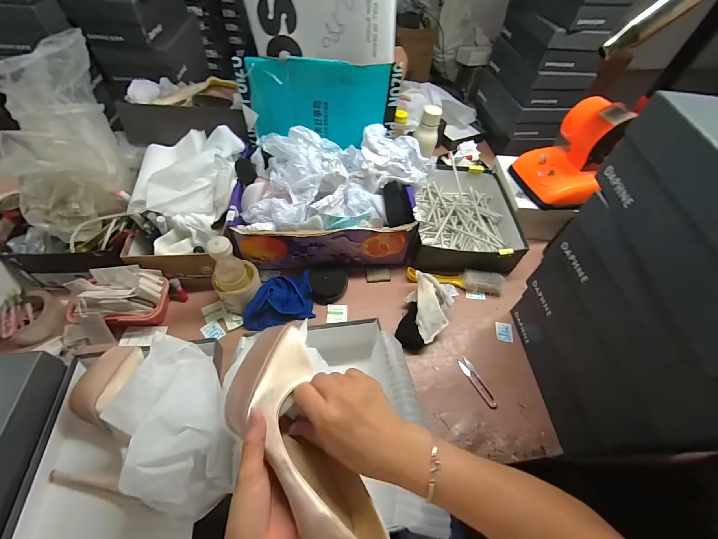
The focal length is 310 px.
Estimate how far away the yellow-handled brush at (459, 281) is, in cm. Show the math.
Edge pixels: (406, 269), (504, 286)
Real size across the line of sight ≈ 23.5 cm
Size in pixels = √((504 − 406)² + (286 − 269)²) = 99 px
Depth = focal length × real size ÷ size in pixels = 310 × 23.5 ÷ 99 = 73.6 cm
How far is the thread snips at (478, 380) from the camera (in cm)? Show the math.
Edge pixels: (460, 358), (496, 408)
Real size across the line of sight ≈ 12.1 cm
Size in pixels = √((496 − 460)² + (408 − 358)²) = 62 px
Depth = focal length × real size ÷ size in pixels = 310 × 12.1 ÷ 62 = 60.5 cm
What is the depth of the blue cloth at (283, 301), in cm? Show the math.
Edge pixels: (243, 314), (312, 297)
Real size across the line of sight ≈ 15.3 cm
Size in pixels = √((312 − 243)² + (314 − 297)²) = 71 px
Depth = focal length × real size ÷ size in pixels = 310 × 15.3 ÷ 71 = 66.8 cm
